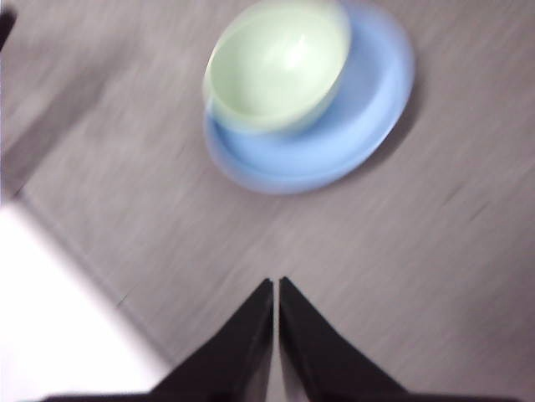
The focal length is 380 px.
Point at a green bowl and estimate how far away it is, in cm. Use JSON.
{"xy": [273, 70], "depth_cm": 41.4}
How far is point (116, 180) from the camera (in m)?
0.429
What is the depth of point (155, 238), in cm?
38.6
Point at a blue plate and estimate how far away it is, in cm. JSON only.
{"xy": [294, 162], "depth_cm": 37.2}
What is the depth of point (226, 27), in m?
0.474
